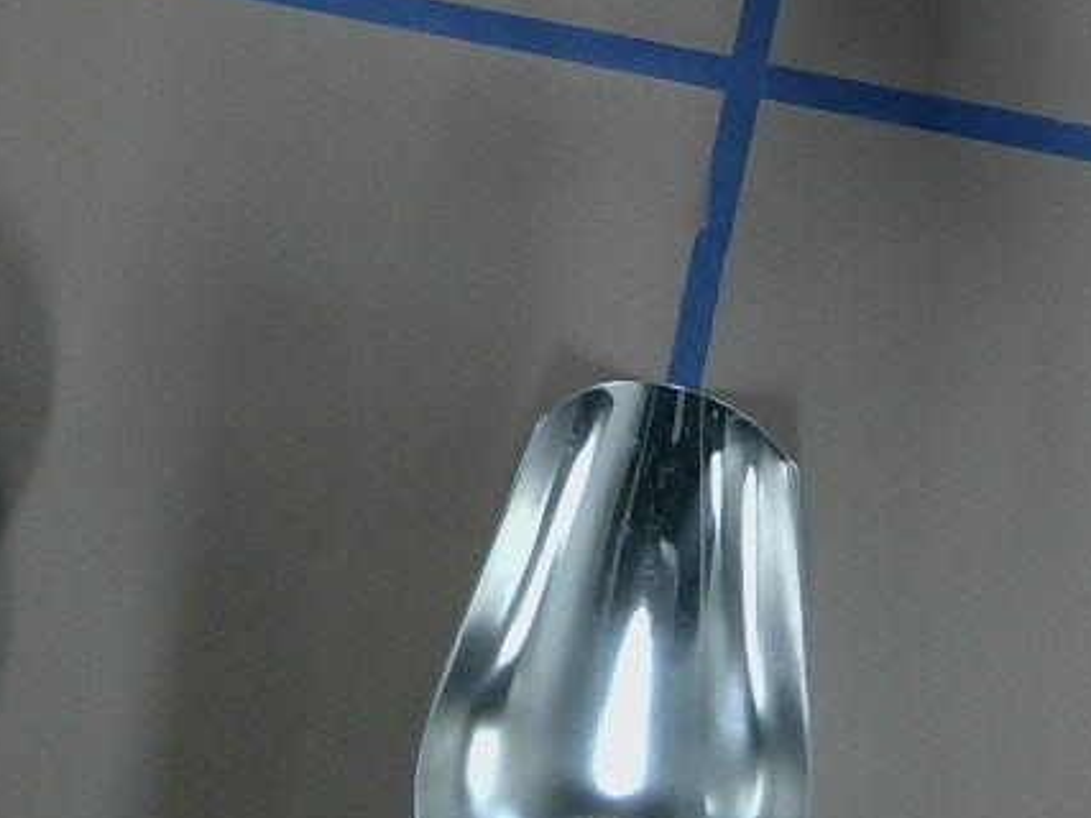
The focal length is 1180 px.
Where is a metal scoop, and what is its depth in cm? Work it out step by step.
Position in the image: (619, 722)
Edges: (461, 628), (801, 628)
Size in pixels = 801 − 461 = 340 px
Actual size ≈ 9.0 cm
Depth = focal length × actual size ÷ size in pixels = 1180 × 9.0 ÷ 340 = 31.2 cm
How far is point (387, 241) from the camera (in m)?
0.337
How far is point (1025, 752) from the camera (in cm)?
33.2
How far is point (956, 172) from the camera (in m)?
0.335
